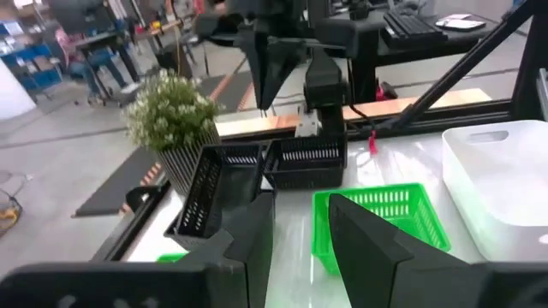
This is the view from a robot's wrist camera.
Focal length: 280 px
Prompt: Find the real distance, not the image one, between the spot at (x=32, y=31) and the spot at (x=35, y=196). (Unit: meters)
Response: About 3.054 m apart.

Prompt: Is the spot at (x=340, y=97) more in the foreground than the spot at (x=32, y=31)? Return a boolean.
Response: true

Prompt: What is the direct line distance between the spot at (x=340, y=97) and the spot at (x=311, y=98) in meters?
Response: The distance is about 0.057 m.

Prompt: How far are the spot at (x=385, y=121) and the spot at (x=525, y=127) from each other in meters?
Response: Somewhere around 0.221 m.

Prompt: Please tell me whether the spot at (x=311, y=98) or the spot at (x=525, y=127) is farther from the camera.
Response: the spot at (x=311, y=98)

